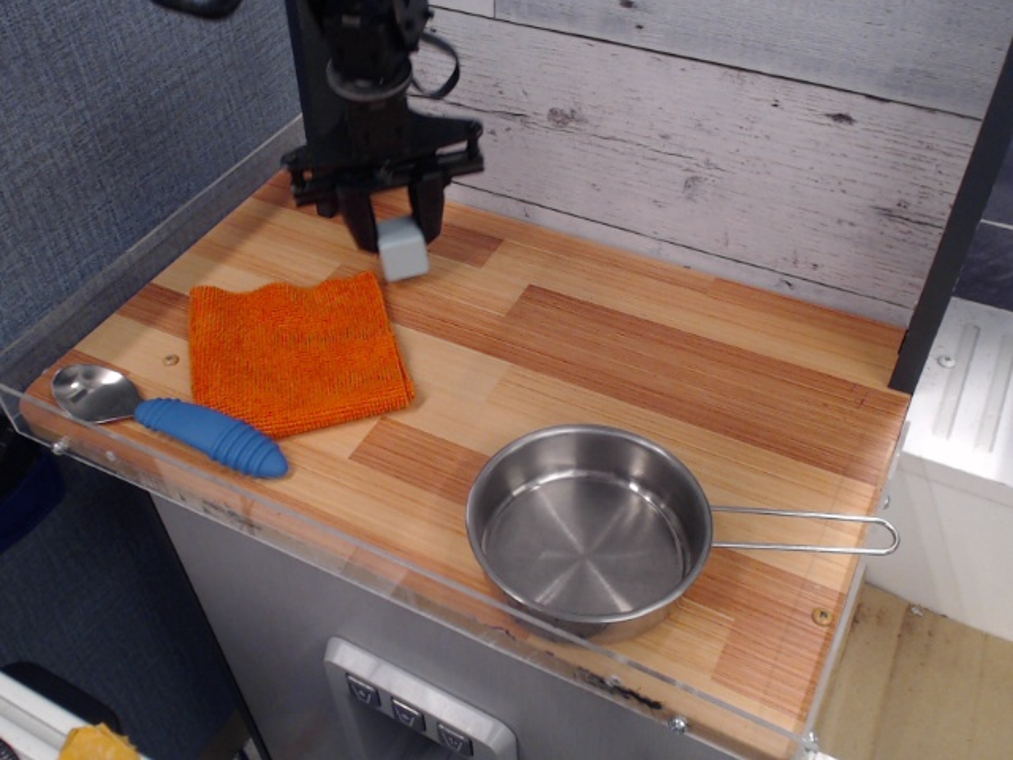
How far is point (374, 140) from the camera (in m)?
0.472
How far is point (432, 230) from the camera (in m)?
0.531
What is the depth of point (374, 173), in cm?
50.2
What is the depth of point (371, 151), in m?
0.477
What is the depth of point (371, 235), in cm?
52.1
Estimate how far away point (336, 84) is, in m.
0.446
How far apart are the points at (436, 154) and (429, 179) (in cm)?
1.4
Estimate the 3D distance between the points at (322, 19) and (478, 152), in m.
0.111
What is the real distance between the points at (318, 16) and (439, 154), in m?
0.097
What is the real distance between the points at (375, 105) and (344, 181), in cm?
5.2
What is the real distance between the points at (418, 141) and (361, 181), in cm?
3.7
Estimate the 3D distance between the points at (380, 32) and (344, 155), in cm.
7.9
